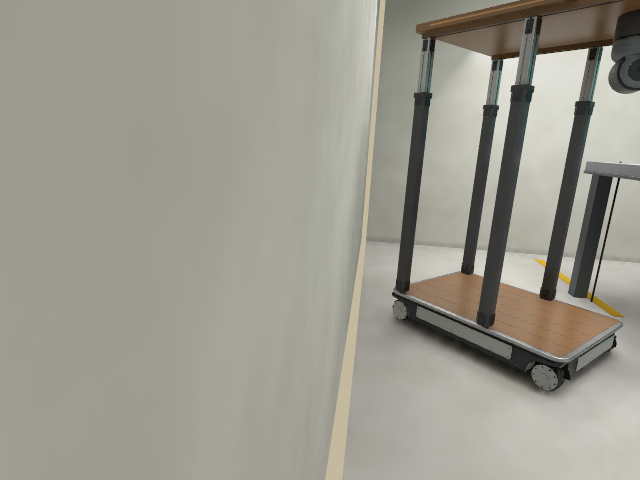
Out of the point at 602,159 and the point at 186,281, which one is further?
the point at 602,159

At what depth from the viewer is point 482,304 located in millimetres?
1511

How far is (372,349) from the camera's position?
1.591 metres

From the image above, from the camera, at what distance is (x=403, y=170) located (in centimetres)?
321.6

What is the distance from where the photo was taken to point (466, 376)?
1.437 metres

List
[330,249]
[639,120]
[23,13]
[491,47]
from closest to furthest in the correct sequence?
[23,13]
[330,249]
[491,47]
[639,120]

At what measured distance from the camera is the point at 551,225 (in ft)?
10.375

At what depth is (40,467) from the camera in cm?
7.2

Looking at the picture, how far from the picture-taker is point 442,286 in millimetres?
1931

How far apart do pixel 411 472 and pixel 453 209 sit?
99.10 inches

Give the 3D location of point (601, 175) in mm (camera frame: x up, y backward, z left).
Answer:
(323, -2041, -1409)

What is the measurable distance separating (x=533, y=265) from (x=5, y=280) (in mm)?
3250

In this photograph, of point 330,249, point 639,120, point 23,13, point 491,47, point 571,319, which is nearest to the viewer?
point 23,13

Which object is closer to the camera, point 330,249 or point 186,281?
point 186,281

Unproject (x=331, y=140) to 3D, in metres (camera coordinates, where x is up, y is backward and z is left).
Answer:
(0.122, -0.499, -0.014)

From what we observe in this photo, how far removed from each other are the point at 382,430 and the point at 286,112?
110.5cm

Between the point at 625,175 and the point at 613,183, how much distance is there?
4.718 feet

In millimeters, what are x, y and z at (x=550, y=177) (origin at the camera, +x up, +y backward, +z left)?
(473, -3085, -1744)

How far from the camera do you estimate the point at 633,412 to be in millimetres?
1284

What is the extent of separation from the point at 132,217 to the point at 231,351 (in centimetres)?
9.7

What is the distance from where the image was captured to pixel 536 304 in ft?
5.798

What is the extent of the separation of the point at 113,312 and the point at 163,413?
0.044 m

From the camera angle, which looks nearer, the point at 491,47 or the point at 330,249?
the point at 330,249
